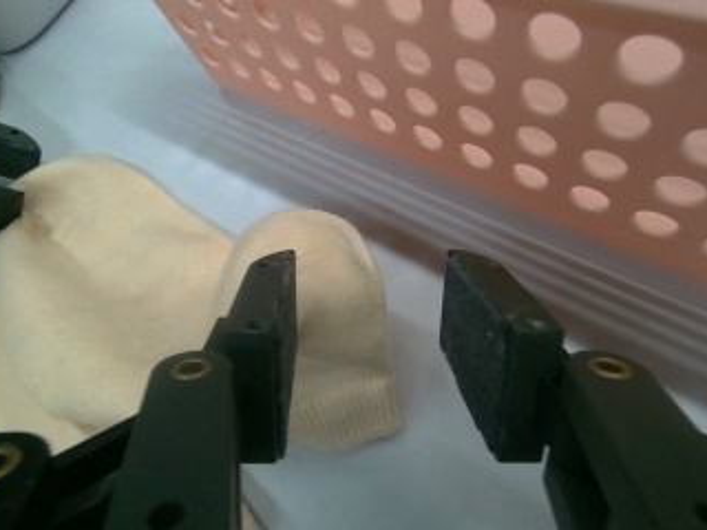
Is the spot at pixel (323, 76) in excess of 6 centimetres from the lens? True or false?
true
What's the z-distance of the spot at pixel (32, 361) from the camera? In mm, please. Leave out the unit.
139
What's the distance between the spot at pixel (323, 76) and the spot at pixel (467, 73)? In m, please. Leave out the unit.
0.050
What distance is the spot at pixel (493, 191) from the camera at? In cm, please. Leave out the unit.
14.4
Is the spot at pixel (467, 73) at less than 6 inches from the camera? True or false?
true
